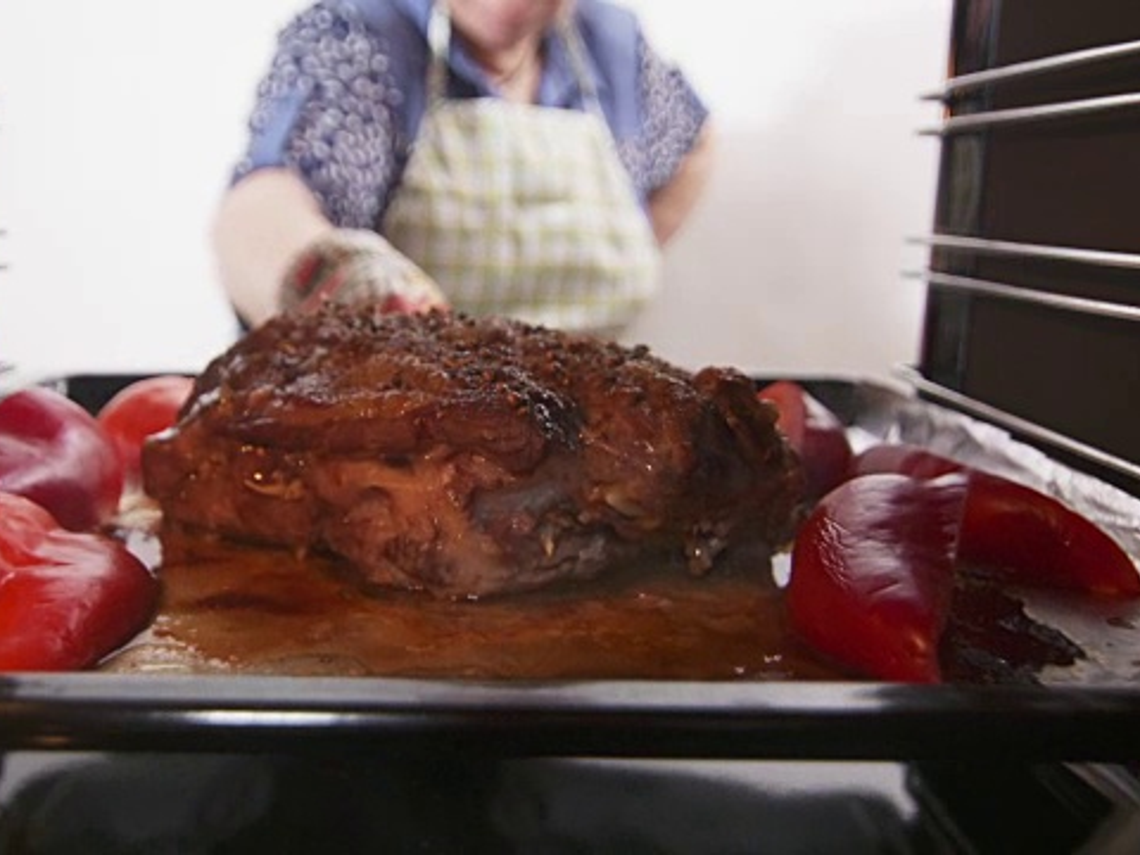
1. Find the distance between the roasted red bell pepper at pixel (1020, 530) and the camera. Measure in millimetres. Roughly is fine.
Around 525 mm.
2. what is distance of the roasted meat at pixel (471, 454) to the camera
Measure in millimetres. Roughly is fine.
Around 511 mm.
3. Tell me the distance from the camera to the surface at (604, 723). Measure in millimetres. Roughly is fine.
Around 376 mm.
4. i need the depth for the surface at (1015, 701)
Measure in millimetres. Roughly is fine.
Around 382 mm.
